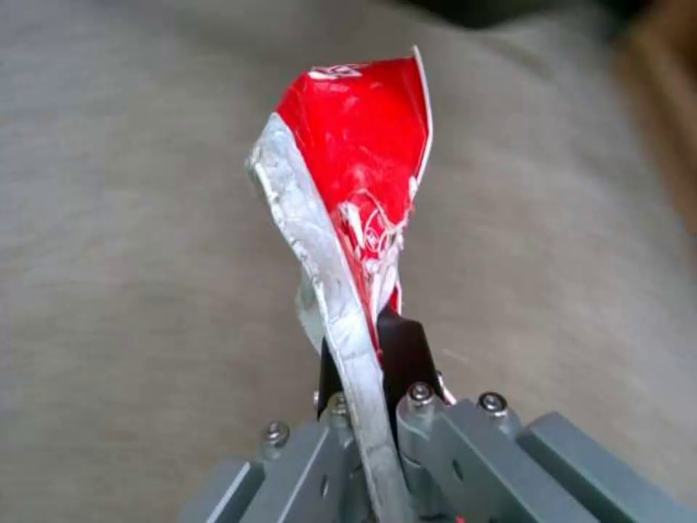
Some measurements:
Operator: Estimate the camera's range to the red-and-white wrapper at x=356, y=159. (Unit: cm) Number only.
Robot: 12.2
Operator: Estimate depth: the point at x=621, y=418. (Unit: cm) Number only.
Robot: 34.6
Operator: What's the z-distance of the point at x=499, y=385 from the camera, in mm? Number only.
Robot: 294
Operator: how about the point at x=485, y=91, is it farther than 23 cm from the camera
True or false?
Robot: True
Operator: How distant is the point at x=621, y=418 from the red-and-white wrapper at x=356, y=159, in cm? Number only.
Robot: 37.3
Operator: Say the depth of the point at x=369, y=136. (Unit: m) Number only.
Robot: 0.125
